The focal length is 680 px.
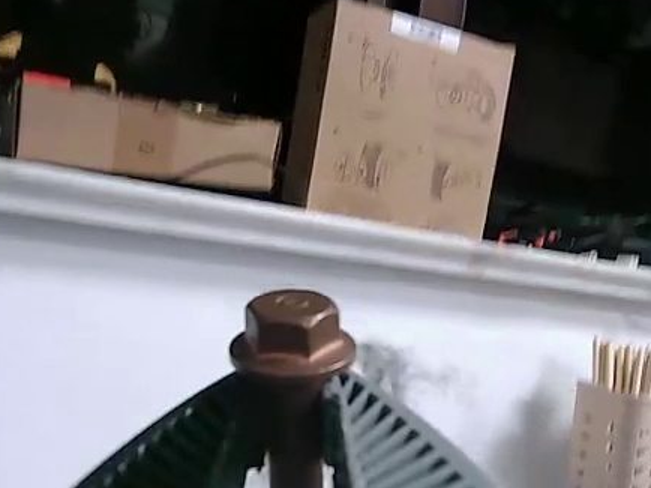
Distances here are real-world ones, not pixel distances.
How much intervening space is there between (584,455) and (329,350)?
544mm

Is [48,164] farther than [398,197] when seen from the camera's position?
No

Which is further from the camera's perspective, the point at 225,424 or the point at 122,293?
the point at 122,293

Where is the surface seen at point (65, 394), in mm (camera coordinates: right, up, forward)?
(-173, -100, 440)

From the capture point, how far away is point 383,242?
0.562 meters

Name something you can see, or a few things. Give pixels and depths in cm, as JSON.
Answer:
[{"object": "bolt", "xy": [293, 424], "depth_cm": 11.8}]

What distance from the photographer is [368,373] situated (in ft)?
1.836

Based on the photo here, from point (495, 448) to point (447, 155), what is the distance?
27.9 centimetres

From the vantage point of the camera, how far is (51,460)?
0.438 meters

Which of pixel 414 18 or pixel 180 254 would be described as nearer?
pixel 180 254

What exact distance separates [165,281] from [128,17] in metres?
0.247

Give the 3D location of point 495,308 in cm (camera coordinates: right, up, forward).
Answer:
(15.7, -6.0, 63.1)

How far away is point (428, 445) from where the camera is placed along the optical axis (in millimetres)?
96

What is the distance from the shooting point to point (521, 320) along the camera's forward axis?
646 mm

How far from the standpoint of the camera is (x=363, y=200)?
61.7 centimetres

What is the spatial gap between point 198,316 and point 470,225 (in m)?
0.310

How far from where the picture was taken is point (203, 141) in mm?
463

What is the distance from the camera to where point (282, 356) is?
119mm
